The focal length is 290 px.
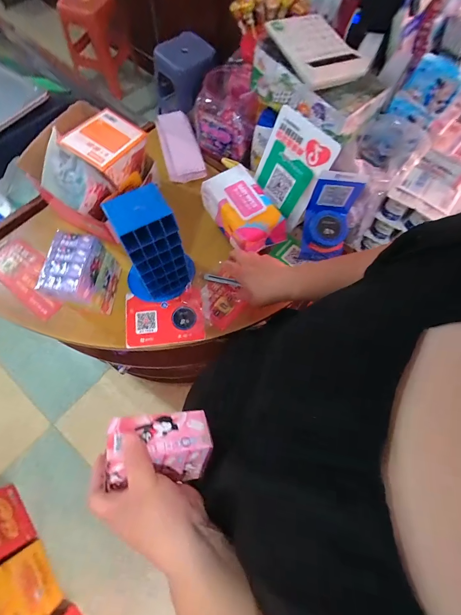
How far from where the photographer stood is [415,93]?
21.19 inches

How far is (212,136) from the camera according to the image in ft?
2.292

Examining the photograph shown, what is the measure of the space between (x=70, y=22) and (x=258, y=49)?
2.290m

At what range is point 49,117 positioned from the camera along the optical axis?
26.58 inches

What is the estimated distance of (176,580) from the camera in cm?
25.6

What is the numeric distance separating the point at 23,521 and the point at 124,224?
1.381 metres

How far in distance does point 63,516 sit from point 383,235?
1614 mm

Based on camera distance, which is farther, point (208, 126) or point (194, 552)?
point (208, 126)

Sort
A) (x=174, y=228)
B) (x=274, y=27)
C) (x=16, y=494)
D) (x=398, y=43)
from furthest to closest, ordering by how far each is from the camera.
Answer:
1. (x=16, y=494)
2. (x=398, y=43)
3. (x=274, y=27)
4. (x=174, y=228)

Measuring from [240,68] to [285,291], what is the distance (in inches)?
21.85

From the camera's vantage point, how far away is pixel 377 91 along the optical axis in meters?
0.517

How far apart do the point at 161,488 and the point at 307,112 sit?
625mm

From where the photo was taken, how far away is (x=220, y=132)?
0.681 m

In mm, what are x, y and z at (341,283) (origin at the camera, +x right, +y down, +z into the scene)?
(185, -40, 479)

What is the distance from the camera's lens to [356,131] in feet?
1.745

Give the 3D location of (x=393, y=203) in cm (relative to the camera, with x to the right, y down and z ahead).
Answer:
(36.2, -23.1, 63.6)

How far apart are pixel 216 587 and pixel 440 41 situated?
0.834 metres

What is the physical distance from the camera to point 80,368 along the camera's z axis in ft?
4.633

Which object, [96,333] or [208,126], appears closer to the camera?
[96,333]

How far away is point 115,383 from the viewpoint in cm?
138.2

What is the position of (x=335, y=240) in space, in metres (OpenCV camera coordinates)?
(0.219, -0.141, 0.598)

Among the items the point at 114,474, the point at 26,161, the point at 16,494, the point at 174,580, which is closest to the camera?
the point at 174,580
